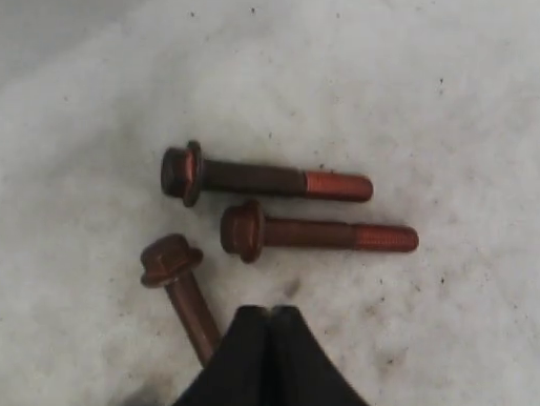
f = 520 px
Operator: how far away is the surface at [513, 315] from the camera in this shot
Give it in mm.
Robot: 218
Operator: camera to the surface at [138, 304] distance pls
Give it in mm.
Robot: 169
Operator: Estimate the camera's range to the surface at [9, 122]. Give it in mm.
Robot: 152
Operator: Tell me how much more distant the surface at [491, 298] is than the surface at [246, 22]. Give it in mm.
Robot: 42
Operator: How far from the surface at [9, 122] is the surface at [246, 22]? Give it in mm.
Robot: 80
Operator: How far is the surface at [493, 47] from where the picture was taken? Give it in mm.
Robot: 203
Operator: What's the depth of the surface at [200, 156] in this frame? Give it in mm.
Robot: 156
